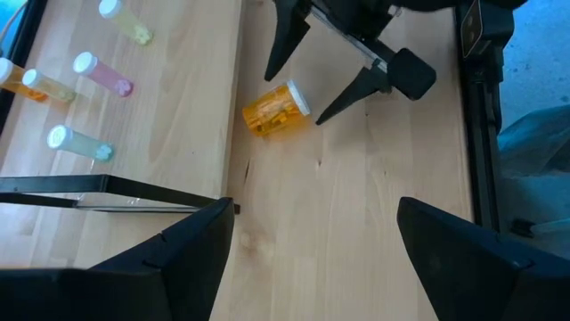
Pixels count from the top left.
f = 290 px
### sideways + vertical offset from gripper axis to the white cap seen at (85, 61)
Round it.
24 centimeters to the left / 5 centimeters up.

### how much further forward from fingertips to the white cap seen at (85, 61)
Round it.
Roughly 24 centimeters.

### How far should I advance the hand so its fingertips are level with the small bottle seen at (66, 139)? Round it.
Roughly 19 centimeters.

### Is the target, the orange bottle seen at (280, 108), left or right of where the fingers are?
Left.

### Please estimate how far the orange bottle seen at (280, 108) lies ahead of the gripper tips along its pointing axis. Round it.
Roughly 22 centimeters.

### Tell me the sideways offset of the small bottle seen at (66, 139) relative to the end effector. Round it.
24 centimeters to the left.

